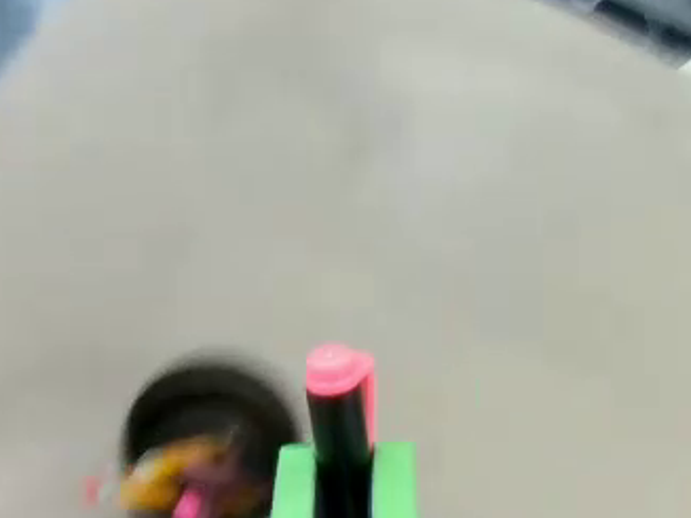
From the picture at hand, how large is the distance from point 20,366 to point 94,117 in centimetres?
20.1

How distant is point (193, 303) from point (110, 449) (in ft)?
0.356

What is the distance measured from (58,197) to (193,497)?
27.5 cm

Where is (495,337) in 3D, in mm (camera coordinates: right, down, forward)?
(103, 53, 516)

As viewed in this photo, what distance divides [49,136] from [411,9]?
34.3 cm

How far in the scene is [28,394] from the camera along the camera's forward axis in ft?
1.393

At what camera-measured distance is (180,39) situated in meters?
0.597

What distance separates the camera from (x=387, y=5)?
0.674 meters

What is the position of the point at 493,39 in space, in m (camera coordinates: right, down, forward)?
(0.136, -0.204, 0.682)

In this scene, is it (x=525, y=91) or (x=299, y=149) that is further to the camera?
(x=525, y=91)

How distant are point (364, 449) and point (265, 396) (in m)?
0.219

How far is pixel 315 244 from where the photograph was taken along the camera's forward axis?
0.523m

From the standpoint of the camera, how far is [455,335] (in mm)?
509

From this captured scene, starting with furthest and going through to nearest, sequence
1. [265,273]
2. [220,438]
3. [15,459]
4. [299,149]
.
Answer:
[299,149] → [265,273] → [15,459] → [220,438]

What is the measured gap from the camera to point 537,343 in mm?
521

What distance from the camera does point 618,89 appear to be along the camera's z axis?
688 millimetres

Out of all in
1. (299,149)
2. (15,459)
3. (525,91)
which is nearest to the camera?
(15,459)

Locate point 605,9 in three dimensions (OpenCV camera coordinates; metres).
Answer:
(0.844, -0.818, 2.319)

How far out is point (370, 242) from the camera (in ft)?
1.752

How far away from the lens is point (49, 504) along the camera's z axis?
0.394 meters

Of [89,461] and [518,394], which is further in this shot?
[518,394]

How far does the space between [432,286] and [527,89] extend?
0.235 m

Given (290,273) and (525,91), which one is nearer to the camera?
(290,273)
